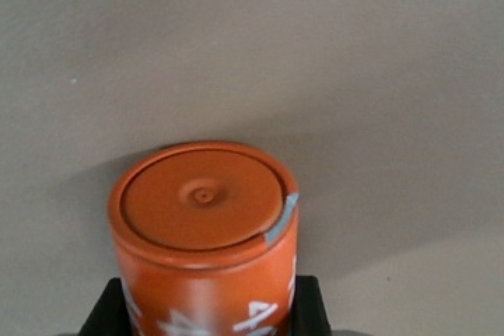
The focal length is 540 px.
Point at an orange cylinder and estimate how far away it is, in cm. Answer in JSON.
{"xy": [205, 214], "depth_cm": 12.3}
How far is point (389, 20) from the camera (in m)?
0.137
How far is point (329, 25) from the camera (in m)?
0.136
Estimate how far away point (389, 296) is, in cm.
18.4
